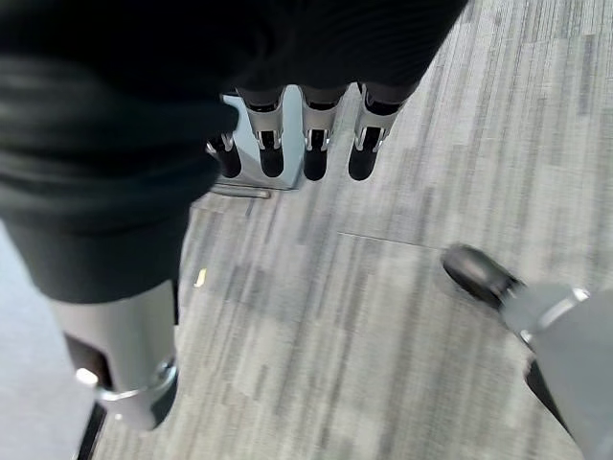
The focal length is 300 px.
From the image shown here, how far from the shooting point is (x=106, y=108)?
46 mm

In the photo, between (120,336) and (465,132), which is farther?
(465,132)

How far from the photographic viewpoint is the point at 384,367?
0.594 metres

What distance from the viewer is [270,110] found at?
0.142 meters

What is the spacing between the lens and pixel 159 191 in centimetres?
5.8

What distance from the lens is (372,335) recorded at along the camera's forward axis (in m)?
0.619

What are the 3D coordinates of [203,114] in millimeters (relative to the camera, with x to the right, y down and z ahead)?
(-18, -26, 60)

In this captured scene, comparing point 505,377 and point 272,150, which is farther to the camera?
point 505,377

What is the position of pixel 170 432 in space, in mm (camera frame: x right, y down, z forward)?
(-345, 533, 868)

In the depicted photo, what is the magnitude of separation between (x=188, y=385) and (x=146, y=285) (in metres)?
0.936

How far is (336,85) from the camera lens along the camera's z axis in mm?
89

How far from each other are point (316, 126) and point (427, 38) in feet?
0.296

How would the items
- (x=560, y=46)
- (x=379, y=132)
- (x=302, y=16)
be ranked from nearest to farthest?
(x=302, y=16), (x=379, y=132), (x=560, y=46)

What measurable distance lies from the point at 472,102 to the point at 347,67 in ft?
2.282

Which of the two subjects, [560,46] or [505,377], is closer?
[505,377]

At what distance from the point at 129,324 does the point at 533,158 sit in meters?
0.687

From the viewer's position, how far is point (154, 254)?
0.209 feet

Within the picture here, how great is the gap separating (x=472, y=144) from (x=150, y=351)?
0.698m

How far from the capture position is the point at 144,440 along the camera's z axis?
36.45 inches

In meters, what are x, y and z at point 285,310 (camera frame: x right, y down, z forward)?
(-0.016, 0.160, 0.746)

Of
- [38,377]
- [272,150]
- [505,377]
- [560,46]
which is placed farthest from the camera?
[38,377]

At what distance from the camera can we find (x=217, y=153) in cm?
15.0

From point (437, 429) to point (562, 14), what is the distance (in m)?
0.816
